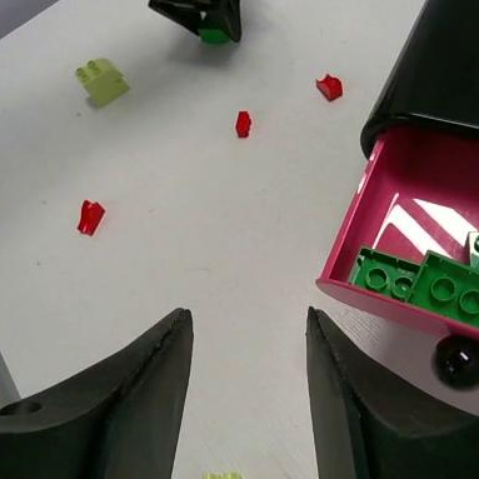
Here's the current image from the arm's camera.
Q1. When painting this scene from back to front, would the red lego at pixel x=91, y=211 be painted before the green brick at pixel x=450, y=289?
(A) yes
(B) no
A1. (A) yes

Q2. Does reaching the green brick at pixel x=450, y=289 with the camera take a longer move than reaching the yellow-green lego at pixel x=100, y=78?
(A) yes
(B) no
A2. (B) no

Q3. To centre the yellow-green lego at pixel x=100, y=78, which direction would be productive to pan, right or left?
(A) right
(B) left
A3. (B) left

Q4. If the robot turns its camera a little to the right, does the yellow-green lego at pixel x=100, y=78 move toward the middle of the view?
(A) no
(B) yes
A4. (A) no

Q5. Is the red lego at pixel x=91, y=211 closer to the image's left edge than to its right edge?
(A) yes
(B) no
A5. (A) yes

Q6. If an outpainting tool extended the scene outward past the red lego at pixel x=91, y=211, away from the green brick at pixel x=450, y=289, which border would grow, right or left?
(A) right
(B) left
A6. (B) left

